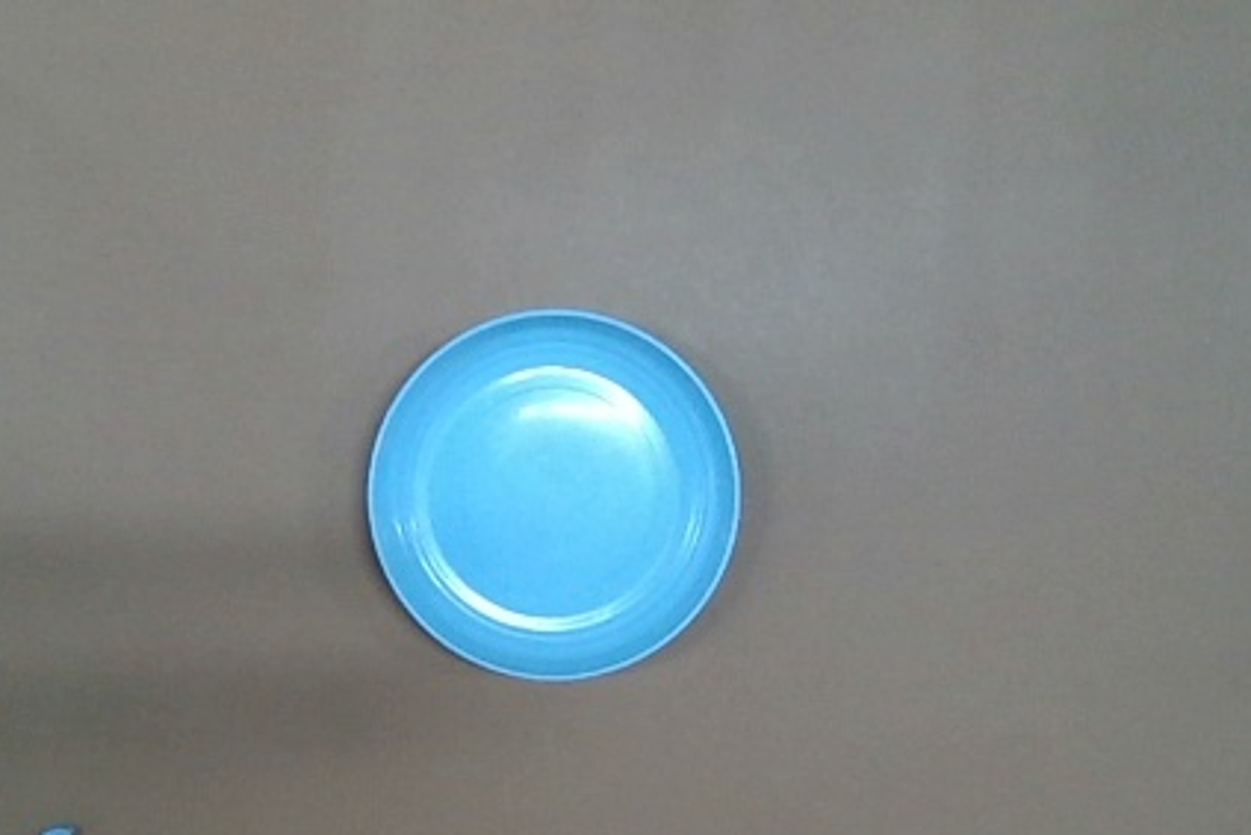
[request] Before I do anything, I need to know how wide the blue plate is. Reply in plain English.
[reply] Somewhere near 196 mm.
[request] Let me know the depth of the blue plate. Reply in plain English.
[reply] The blue plate sits about 622 mm away.
